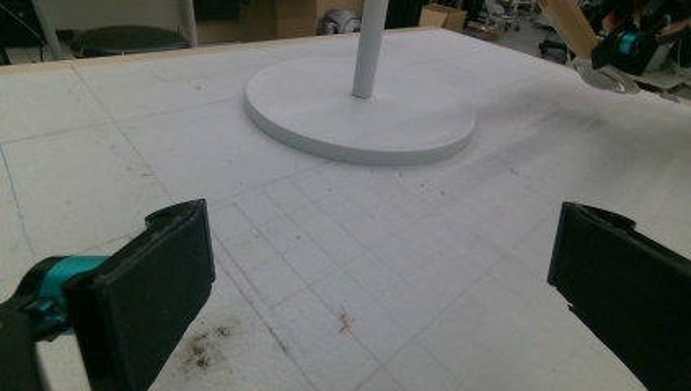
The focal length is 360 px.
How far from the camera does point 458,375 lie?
0.450 feet

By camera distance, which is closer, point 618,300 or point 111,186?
point 618,300

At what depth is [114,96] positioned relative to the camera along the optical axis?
294 mm

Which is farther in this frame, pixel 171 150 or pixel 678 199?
pixel 678 199

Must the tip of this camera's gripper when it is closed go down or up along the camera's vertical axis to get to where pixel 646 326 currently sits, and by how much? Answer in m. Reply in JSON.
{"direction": "down", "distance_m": 0.017}

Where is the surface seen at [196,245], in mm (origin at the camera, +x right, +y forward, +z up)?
(-33, 79, -11)

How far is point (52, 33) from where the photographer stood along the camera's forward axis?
56.61 inches

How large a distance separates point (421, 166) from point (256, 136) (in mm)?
126

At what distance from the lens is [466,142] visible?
0.292m

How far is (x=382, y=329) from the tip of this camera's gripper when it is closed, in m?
0.061

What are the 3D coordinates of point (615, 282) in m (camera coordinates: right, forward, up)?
(0.055, 0.072, -0.018)

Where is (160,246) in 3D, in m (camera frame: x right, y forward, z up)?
(-0.035, 0.066, -0.010)

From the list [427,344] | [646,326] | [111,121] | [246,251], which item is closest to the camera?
[646,326]

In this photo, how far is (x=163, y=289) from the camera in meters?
0.067

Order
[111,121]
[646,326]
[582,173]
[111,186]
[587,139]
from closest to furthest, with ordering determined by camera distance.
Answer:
[646,326]
[111,186]
[111,121]
[582,173]
[587,139]

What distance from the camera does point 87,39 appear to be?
97.9 centimetres

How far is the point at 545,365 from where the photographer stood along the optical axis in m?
0.145

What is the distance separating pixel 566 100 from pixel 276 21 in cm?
181.7

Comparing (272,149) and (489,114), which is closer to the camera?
(272,149)

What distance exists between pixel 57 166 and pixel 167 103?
105mm

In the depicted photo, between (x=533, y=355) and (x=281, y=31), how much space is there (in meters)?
2.083

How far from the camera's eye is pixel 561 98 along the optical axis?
433 millimetres

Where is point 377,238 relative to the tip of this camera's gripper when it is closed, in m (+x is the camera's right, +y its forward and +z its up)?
(0.008, 0.080, -0.016)

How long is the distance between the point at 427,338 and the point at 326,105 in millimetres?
213

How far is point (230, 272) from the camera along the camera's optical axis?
6.44 inches

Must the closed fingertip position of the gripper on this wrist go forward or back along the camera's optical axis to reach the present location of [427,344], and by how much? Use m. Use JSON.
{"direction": "forward", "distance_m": 0.033}

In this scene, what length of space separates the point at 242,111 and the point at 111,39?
0.990 meters
